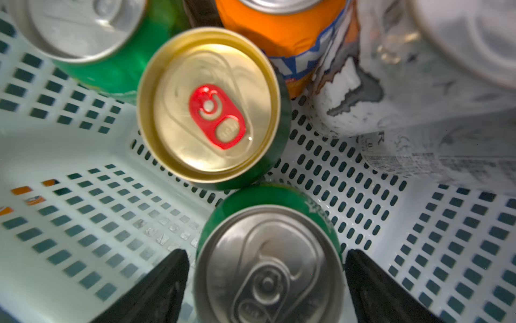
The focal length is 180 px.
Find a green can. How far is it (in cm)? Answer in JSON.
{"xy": [269, 266], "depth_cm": 6.7}
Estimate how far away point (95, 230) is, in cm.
11.5
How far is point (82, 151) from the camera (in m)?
0.156
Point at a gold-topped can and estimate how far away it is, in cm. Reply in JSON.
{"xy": [214, 102], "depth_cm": 6.8}
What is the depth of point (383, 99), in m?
0.068
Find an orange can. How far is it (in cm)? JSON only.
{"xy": [291, 28], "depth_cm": 7.6}
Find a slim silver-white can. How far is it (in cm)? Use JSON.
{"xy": [418, 63], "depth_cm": 4.8}
